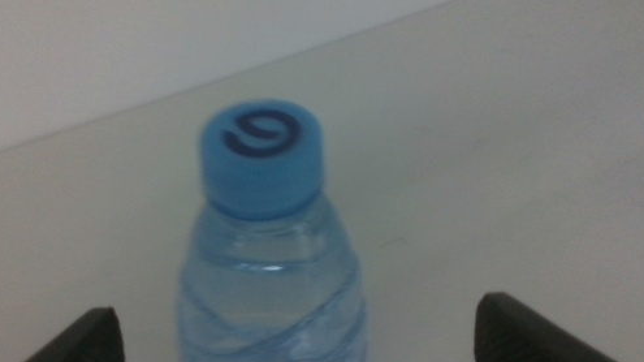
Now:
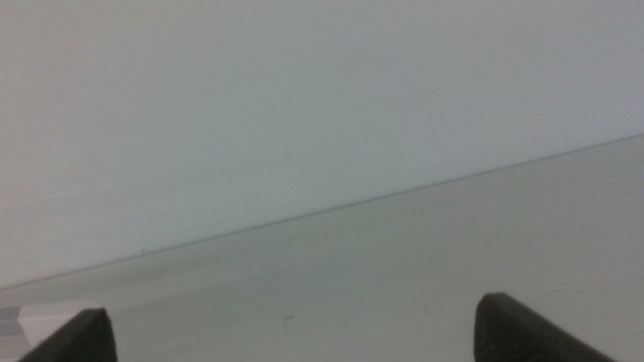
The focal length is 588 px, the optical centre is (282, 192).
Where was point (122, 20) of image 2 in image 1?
out of view
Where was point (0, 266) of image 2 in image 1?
out of view
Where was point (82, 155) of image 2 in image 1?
out of view
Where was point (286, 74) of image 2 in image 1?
out of view
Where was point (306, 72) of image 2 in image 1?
out of view
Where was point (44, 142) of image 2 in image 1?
out of view
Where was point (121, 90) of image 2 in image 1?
out of view
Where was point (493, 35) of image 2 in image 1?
out of view
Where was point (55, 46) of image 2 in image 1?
out of view
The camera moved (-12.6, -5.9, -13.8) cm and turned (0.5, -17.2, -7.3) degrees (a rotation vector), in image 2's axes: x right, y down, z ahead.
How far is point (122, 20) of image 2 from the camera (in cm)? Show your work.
Match in image 1: out of view, so can't triangulate
Depth ≈ 44.4 cm
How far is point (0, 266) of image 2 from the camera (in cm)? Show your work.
Match in image 1: out of view, so can't triangulate
Depth ≈ 55.7 cm
